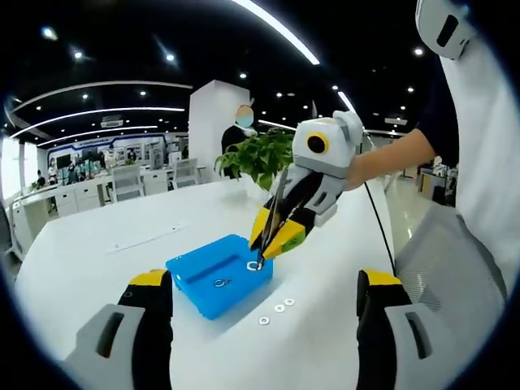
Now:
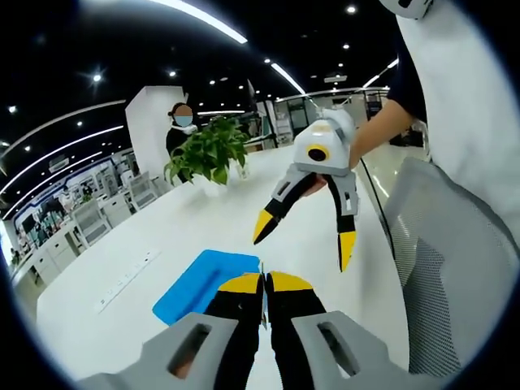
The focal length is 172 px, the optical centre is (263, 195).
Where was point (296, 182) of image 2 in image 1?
moved
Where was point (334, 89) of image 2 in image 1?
[392, 132]
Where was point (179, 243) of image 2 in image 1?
[209, 225]
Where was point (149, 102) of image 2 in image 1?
[214, 96]
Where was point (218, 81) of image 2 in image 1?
[285, 95]
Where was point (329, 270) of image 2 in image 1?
[333, 286]
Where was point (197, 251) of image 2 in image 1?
[224, 234]
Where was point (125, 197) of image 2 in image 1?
[167, 175]
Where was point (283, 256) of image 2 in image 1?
[298, 263]
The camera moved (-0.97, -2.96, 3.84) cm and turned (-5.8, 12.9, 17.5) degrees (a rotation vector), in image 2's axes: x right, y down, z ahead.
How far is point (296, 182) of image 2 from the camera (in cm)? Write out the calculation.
Same point in image 1: it moved, so can't triangulate
Depth ≈ 24.6 cm
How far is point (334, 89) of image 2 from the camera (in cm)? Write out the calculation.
Same point in image 1: (392, 132)
Lens distortion: too large to triangulate
Depth ≈ 456.9 cm
